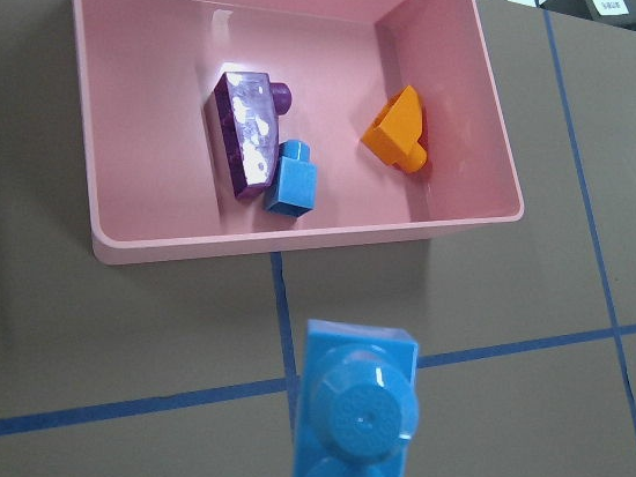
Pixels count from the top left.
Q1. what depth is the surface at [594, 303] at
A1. approximately 23.5 inches

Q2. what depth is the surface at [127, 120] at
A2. approximately 15.9 inches

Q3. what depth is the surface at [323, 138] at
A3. approximately 19.0 inches

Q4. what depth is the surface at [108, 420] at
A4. approximately 14.0 inches

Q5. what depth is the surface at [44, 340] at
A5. approximately 13.7 inches

